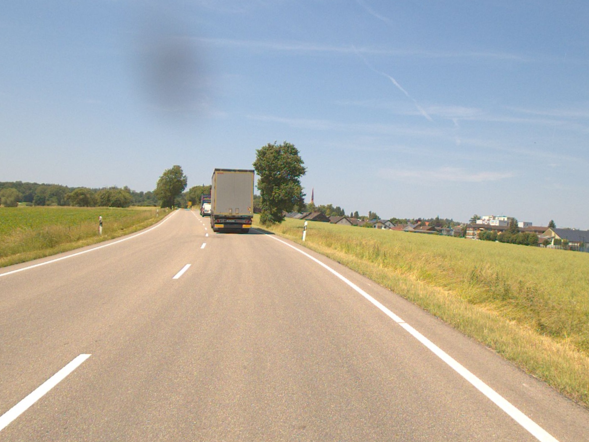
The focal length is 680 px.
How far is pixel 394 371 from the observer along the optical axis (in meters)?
6.66

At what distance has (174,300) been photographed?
11705 mm

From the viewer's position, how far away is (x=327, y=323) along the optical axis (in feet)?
31.2

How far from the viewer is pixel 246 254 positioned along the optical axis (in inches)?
937

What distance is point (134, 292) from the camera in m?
12.6

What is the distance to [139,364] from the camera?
22.5ft

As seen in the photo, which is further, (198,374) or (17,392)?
(198,374)

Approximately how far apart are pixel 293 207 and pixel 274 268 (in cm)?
6090

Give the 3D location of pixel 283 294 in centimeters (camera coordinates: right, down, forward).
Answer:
(-21, 130, 1261)

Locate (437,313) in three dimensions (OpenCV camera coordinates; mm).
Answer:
(2192, 1344, 10411)

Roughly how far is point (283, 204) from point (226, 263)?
191ft

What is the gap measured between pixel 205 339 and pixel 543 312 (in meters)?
8.35

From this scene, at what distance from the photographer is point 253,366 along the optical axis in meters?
6.76

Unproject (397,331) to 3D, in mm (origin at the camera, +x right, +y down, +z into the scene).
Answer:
(1335, 1369, 8826)

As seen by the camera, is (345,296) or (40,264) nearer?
(345,296)

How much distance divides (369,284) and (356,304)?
10.3 feet

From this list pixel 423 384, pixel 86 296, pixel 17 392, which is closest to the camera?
pixel 17 392

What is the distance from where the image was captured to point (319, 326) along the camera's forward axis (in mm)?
9191

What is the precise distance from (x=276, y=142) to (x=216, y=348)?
72498mm

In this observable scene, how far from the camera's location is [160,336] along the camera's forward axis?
8.34 m

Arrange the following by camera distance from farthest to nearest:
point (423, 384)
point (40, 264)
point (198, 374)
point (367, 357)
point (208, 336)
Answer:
point (40, 264), point (208, 336), point (367, 357), point (198, 374), point (423, 384)

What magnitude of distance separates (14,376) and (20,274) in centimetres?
991

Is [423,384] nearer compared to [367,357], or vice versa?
[423,384]
